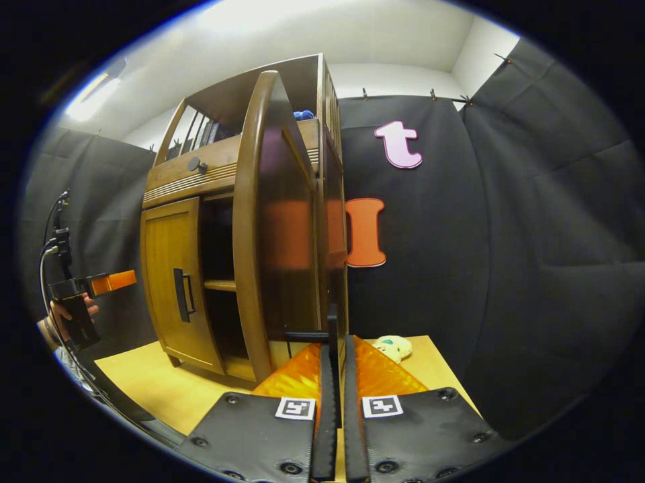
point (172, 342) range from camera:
0.470 metres
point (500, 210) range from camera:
0.687 metres
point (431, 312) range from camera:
0.818 metres
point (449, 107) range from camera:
0.818 metres
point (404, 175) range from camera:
0.865 metres
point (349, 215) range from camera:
0.887 metres
